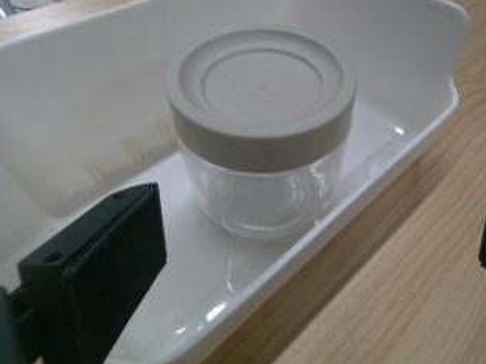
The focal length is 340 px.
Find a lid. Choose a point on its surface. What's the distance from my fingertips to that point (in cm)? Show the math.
Where the fingertips would meet: pixel (322, 198), depth: about 11.4 cm
Lid: pixel (261, 84), depth: about 14.5 cm
Forward = object depth - fingertip depth = 14.5 - 11.4 = 3.1 cm
Right of the fingertips: about -2.3 cm
Down from the fingertips: about -4.6 cm
Total distance = sqrt(forward^2 + right^2 + down^2) = sqrt(3.1^2 + (-2.3)^2 + (-4.6)^2) = 6.0 cm
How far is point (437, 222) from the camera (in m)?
0.208
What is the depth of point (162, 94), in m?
0.211
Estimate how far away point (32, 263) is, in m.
0.057
